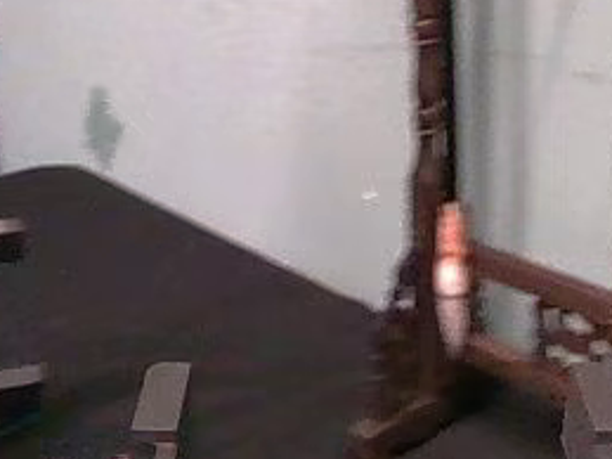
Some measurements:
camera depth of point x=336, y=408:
49.6 cm
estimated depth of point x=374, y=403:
44.0 cm
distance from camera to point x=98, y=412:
51.2 cm
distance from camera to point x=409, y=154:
52.0 cm
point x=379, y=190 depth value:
54.9 cm
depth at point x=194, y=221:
72.1 cm
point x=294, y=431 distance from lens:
48.2 cm
